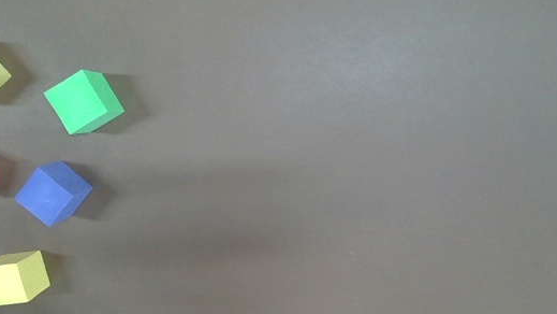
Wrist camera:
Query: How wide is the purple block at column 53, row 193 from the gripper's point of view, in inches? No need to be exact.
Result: 3 inches, roughly.
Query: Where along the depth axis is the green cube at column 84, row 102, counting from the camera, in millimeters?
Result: Around 529 millimeters.
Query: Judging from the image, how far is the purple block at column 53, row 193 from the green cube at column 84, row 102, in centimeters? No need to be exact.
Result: Close to 13 centimeters.
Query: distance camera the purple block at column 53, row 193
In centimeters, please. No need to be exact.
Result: Looks like 56 centimeters.
